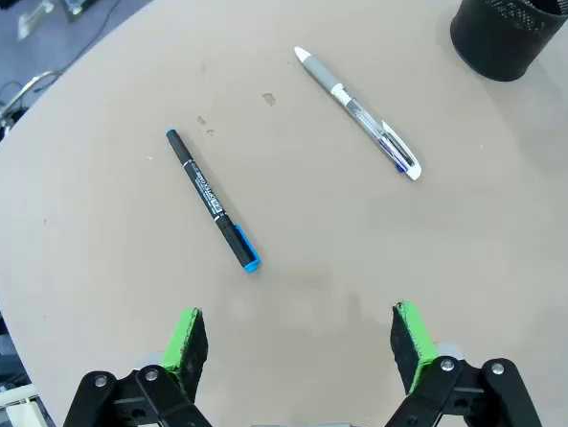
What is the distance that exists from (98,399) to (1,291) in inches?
13.63

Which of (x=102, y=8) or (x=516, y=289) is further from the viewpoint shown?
(x=102, y=8)

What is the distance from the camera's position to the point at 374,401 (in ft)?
0.735

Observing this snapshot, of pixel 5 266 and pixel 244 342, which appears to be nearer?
pixel 244 342

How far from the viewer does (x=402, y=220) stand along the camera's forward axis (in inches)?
9.47

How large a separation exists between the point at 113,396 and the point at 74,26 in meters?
2.041

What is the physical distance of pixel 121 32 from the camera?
1.013 feet

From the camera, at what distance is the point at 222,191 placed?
266mm

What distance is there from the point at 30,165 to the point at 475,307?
44.2 cm

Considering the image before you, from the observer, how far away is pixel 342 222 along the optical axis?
0.812ft

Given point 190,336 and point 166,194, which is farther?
point 166,194

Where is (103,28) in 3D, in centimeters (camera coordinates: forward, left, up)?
(139.5, 89.7, 92.2)

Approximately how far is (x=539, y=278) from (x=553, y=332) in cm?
4.8

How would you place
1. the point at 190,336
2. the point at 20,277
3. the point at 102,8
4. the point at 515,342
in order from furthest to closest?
the point at 102,8
the point at 20,277
the point at 515,342
the point at 190,336

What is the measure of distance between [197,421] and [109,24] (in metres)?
1.852

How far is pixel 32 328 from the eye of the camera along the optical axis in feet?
0.916

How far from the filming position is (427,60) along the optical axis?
25.5cm

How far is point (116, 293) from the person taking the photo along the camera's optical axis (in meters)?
0.268

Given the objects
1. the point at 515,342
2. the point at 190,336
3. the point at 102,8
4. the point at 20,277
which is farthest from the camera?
the point at 102,8

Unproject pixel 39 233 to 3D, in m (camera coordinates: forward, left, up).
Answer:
(0.291, 0.247, -0.019)

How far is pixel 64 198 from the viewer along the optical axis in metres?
0.291

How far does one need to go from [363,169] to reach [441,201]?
0.206 ft

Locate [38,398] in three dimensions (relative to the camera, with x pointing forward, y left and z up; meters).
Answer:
(0.849, 0.841, -0.627)
